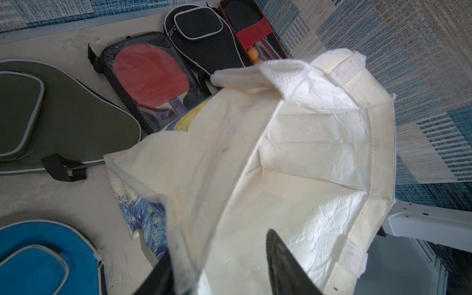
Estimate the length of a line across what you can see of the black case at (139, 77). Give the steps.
Actual size: about 17.5 cm
Edge pixels: (118, 95), (175, 50)
Apparent size = sqrt((175 - 118)^2 + (95 - 50)^2) = 73 px
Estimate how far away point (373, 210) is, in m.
0.250
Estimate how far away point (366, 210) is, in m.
0.252
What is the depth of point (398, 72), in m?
0.481
